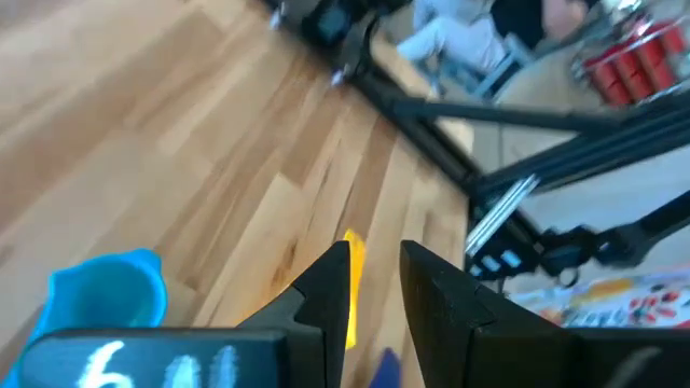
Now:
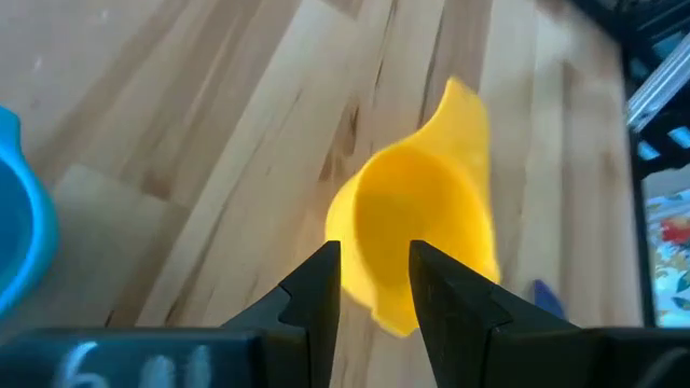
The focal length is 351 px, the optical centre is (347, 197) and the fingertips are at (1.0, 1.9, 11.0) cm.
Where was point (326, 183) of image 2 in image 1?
[275, 285]
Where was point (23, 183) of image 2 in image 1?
[155, 283]
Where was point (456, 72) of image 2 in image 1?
[355, 222]
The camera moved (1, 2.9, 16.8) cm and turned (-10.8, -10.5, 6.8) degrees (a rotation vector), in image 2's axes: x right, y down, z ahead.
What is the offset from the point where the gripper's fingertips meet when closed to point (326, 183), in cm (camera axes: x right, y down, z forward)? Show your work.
Match in image 1: (275, 285)
Lens distortion: small
Without the rotation = (275, 285) rotated by (10.8, 10.5, -6.8) degrees = (348, 220)
Parallax in y = 220 - 183 = 37 px
Pixels from centre = 220 - 197 = 23 px
Depth = (focal length * move down - pixels from centre * move ahead) / parallax = (351 * 2.9 - 23 * 16.8) / 37 = (1017.9 - 386.4) / 37 = 631.5 / 37 = 17.1 cm
Right of the camera = (x - centre x) * depth / focal length = (326 - 347) * 17.1 / 351 = -1.0 cm
Down from the camera = (y - centre y) * depth / focal length = (183 - 197) * 17.1 / 351 = -0.7 cm
Offset = (right, down, depth) - fingertips = (-1.0, -0.7, 17.1) - (1.0, 1.9, 11.0) = (-2.0, -2.6, 6.1) cm
Would the fingertips close on that exact spot? no
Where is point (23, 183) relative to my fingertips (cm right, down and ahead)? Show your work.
Match in image 1: (155, 283)
Lens distortion: small
Without the rotation = (155, 283) rotated by (10.8, 10.5, -6.8) degrees = (242, 228)
Parallax in x = 242 - 23 = 219 px
Pixels from centre = 242 - 347 = -105 px
Depth = (focal length * move right - pixels from centre * move ahead) / parallax = (351 * 1 - (-105) * 16.8) / 219 = (351 - (-1764)) / 219 = 2115 / 219 = 9.7 cm
Right of the camera = (x - centre x) * depth / focal length = (23 - 347) * 9.7 / 351 = -9.0 cm
Down from the camera = (y - centre y) * depth / focal length = (183 - 197) * 9.7 / 351 = -0.4 cm
Offset = (right, down, depth) - fingertips = (-9.0, -0.4, 9.7) - (1.0, 1.9, 11.0) = (-10.0, -2.3, -1.3) cm
Would the fingertips close on that exact spot? no
